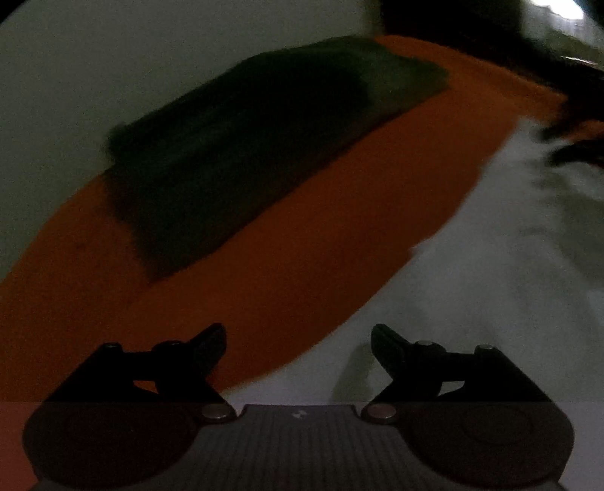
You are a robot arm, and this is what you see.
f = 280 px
### Guess how far the point at x=345, y=460 is from the lens.
0.047 m

### how far away is the point at x=228, y=445 from the camera in this shot
0.050 m

### I'm checking: the point at x=231, y=473 further than 0.07 m from the camera? True or false?
False

### Estimate the distance that separates the point at x=345, y=460 and the point at x=304, y=481.
0.010 m

### How far away from the viewer does the point at x=450, y=424 sit?
0.053 m

### Where along the depth axis is the point at x=396, y=480, counting from the camera?
0.040 m

